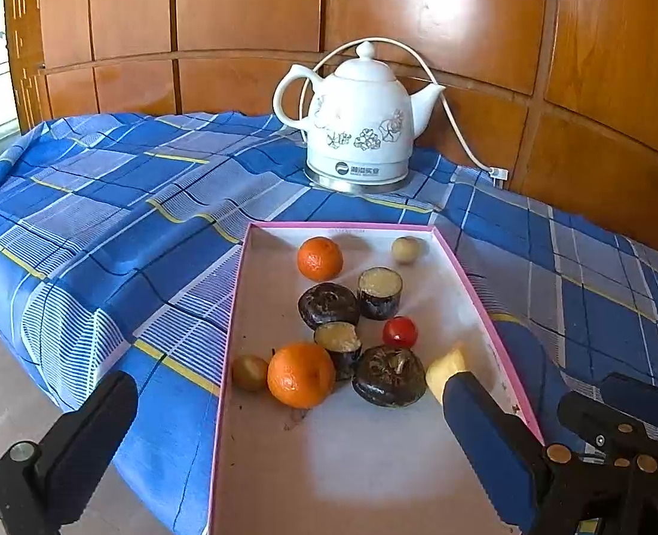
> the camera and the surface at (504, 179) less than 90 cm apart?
yep
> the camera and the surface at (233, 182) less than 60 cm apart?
yep
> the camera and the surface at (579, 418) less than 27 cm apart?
yep
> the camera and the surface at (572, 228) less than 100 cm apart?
yep
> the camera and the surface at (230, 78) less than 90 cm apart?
yep
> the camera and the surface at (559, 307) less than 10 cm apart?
nope
